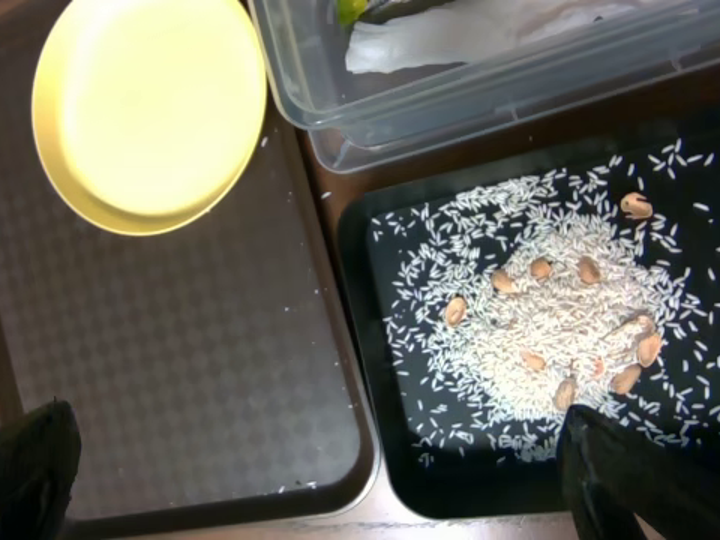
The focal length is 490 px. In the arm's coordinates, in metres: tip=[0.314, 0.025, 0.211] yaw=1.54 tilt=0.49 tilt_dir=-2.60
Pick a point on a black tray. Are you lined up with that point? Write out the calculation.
Black tray: at (468, 486)
Where the gripper would land: (411, 318)
Gap right in the image ≈ 0.036 m
Gap up in the image ≈ -0.101 m
Image right, in the arm's axes = (cos(yaw), sin(yaw)) = (cos(1.54), sin(1.54)) = (0.031, 1.000)
Image up, in the arm's axes = (-sin(yaw), cos(yaw)) = (-1.000, 0.031)
Move = gap right × image right + gap up × image up = 0.036 × (0.031, 1.000) + (-0.101) × (-1.000, 0.031) = (0.102, 0.033) m
Goal = tip + move = (0.314, 0.025) + (0.102, 0.033) = (0.416, 0.058) m
Length of the move = √(0.102² + 0.033²) = 0.107 m
Lined up (within 0.02 m)? 0.107 ≥ 0.02, so no
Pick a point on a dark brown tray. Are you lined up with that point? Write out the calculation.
Dark brown tray: at (174, 329)
Where the gripper would land: (411, 318)
Gap right in the image ≈ -0.168 m
Gap up in the image ≈ -0.015 m
Image right, in the arm's axes = (cos(yaw), sin(yaw)) = (cos(1.54), sin(1.54)) = (0.031, 1.000)
Image up, in the arm's axes = (-sin(yaw), cos(yaw)) = (-1.000, 0.031)
Move = gap right × image right + gap up × image up = -0.168 × (0.031, 1.000) + (-0.015) × (-1.000, 0.031) = (0.010, -0.168) m
Goal = tip + move = (0.314, 0.025) + (0.010, -0.168) = (0.324, -0.143) m
Length of the move = √(0.010² + (-0.168)²) = 0.168 m
Lined up (within 0.02 m)? 0.168 ≥ 0.02, so no
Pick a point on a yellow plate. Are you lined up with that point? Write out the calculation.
Yellow plate: at (152, 81)
Where the gripper would land: (411, 318)
Gap right in the image ≈ -0.184 m
Gap up in the image ≈ 0.163 m
Image right, in the arm's axes = (cos(yaw), sin(yaw)) = (cos(1.54), sin(1.54)) = (0.031, 1.000)
Image up, in the arm's axes = (-sin(yaw), cos(yaw)) = (-1.000, 0.031)
Move = gap right × image right + gap up × image up = -0.184 × (0.031, 1.000) + 0.163 × (-1.000, 0.031) = (-0.169, -0.179) m
Goal = tip + move = (0.314, 0.025) + (-0.169, -0.179) = (0.145, -0.154) m
Length of the move = √((-0.169)² + (-0.179)²) = 0.246 m
Lined up (within 0.02 m)? 0.246 ≥ 0.02, so no
